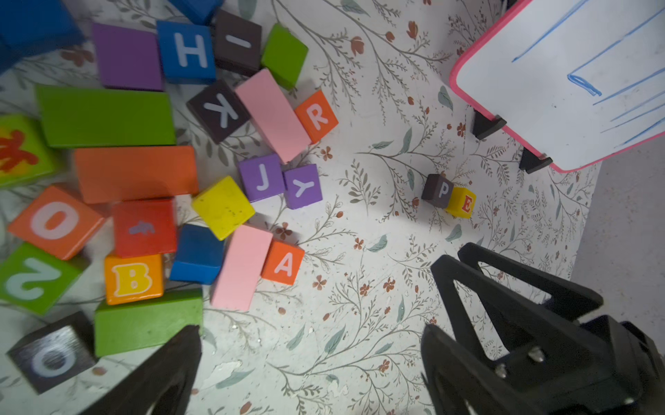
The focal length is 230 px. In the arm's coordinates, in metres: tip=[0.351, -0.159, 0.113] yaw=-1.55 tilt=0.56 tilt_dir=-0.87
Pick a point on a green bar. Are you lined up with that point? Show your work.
Green bar: at (86, 117)
Going straight down, the gripper lands at: (261, 259)
Error right in the image ≈ -0.094 m
Error up in the image ≈ 0.092 m
Image right, in the arm's axes = (cos(yaw), sin(yaw)) = (cos(-1.55), sin(-1.55)) = (0.021, -1.000)
Image up, in the arm's axes = (-sin(yaw), cos(yaw)) = (1.000, 0.021)
Move = error right · image right + error up · image up = -0.094 · (0.021, -1.000) + 0.092 · (1.000, 0.021) = (0.090, 0.096) m
Target = tip + move = (0.351, -0.159) + (0.090, 0.096) = (0.441, -0.063) m
Length of the move = √(0.090² + 0.096²) = 0.132 m
Lined up (within 0.02 m)? 0.132 ≥ 0.02, so no
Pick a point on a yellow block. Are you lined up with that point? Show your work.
Yellow block: at (222, 206)
Going straight down, the gripper lands at: (261, 259)
Error right in the image ≈ -0.027 m
Error up in the image ≈ 0.043 m
Image right, in the arm's axes = (cos(yaw), sin(yaw)) = (cos(-1.55), sin(-1.55)) = (0.021, -1.000)
Image up, in the arm's axes = (-sin(yaw), cos(yaw)) = (1.000, 0.021)
Move = error right · image right + error up · image up = -0.027 · (0.021, -1.000) + 0.043 · (1.000, 0.021) = (0.042, 0.028) m
Target = tip + move = (0.351, -0.159) + (0.042, 0.028) = (0.393, -0.131) m
Length of the move = √(0.042² + 0.028²) = 0.050 m
Lined up (within 0.02 m)? 0.050 ≥ 0.02, so no
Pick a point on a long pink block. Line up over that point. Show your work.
Long pink block: at (280, 128)
Going straight down, the gripper lands at: (261, 259)
Error right in the image ≈ 0.017 m
Error up in the image ≈ 0.094 m
Image right, in the arm's axes = (cos(yaw), sin(yaw)) = (cos(-1.55), sin(-1.55)) = (0.021, -1.000)
Image up, in the arm's axes = (-sin(yaw), cos(yaw)) = (1.000, 0.021)
Move = error right · image right + error up · image up = 0.017 · (0.021, -1.000) + 0.094 · (1.000, 0.021) = (0.094, -0.015) m
Target = tip + move = (0.351, -0.159) + (0.094, -0.015) = (0.445, -0.174) m
Length of the move = √(0.094² + (-0.015)²) = 0.095 m
Already lined up (within 0.02 m)? 0.095 ≥ 0.02, so no
